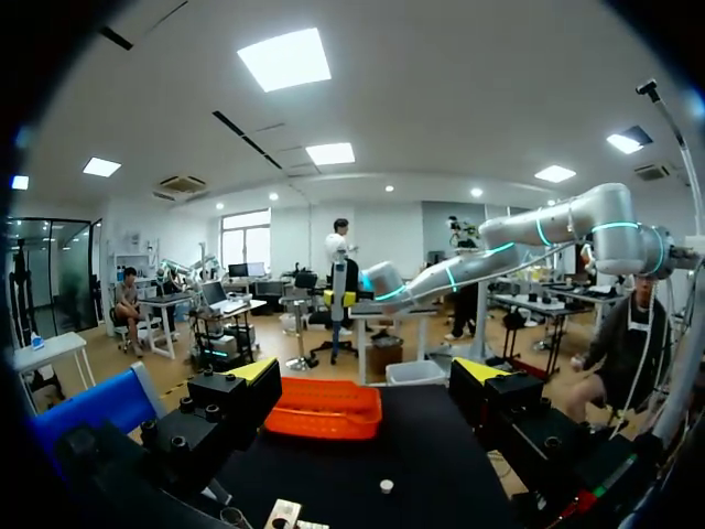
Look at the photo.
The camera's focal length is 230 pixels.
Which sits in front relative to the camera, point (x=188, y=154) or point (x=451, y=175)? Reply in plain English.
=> Point (x=188, y=154) sits closer.
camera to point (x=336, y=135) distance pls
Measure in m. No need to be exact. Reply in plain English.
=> Around 2.4 m.
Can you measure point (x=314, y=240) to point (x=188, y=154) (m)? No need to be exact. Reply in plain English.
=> Best guess: 3.5 m.
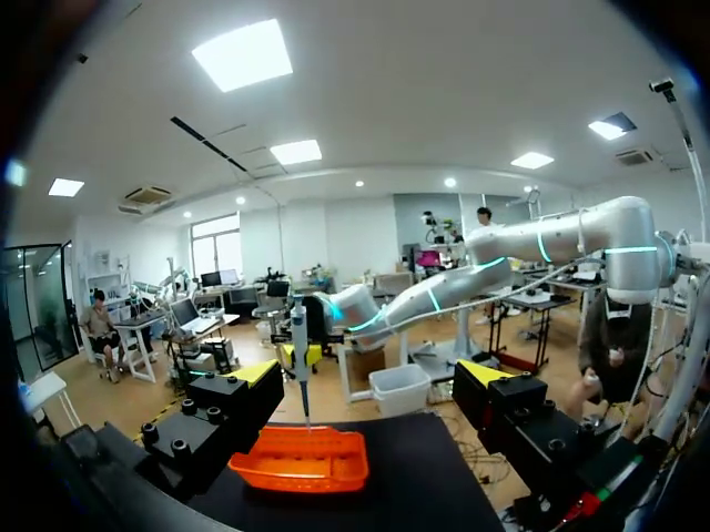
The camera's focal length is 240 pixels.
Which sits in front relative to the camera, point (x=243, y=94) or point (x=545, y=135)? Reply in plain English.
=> Point (x=243, y=94) sits closer.
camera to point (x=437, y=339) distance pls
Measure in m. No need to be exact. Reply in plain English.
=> Around 3.0 m.
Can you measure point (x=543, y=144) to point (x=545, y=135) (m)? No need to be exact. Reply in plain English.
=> Best guess: 0.3 m.
